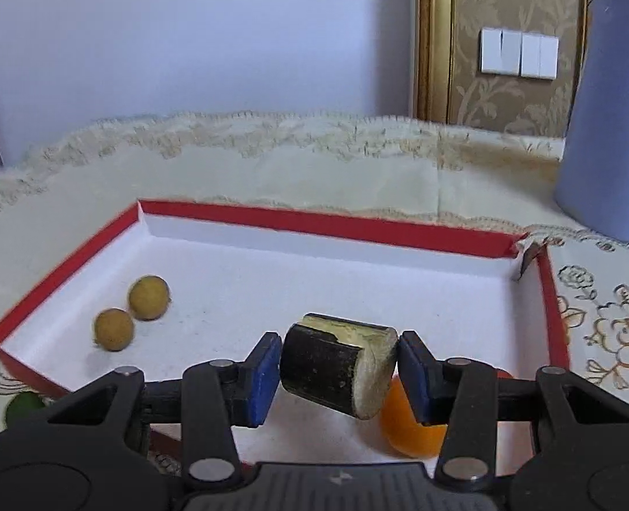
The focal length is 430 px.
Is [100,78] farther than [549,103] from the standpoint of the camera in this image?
Yes

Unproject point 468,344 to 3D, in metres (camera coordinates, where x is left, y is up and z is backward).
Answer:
(-0.088, -0.052, -0.235)

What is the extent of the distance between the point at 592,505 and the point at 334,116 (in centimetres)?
64.7

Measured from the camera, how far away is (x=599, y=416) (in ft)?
0.223

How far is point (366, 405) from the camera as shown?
128 mm

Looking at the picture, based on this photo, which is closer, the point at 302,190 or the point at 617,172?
the point at 617,172

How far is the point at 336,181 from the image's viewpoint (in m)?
0.438

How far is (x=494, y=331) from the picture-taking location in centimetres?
24.1

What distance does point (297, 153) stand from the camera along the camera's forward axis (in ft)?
1.659

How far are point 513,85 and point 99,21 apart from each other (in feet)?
3.168

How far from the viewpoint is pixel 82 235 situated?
1.232 ft

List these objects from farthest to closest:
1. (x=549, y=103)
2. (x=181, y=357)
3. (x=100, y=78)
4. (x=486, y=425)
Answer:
1. (x=100, y=78)
2. (x=549, y=103)
3. (x=181, y=357)
4. (x=486, y=425)

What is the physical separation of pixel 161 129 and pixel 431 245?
0.510m

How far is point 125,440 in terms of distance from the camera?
0.066 metres

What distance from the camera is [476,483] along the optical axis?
0.052 metres

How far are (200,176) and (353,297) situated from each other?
272 millimetres

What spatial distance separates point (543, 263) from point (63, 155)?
66.6cm

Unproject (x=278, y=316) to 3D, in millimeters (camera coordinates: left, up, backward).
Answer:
(23, -38, -267)

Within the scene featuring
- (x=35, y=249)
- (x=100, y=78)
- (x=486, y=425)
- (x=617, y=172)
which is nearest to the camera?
(x=486, y=425)

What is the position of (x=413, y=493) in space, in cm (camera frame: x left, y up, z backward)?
(-1.3, -3.3, -5.2)

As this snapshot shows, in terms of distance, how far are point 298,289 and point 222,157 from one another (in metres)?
0.287

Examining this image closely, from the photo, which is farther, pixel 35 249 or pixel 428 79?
pixel 428 79

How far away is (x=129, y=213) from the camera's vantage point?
1.096 ft
